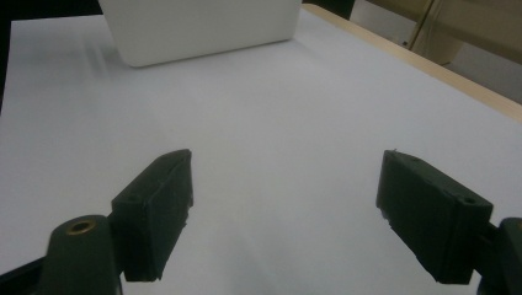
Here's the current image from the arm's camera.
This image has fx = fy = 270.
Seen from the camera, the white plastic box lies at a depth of 31.1 centimetres.
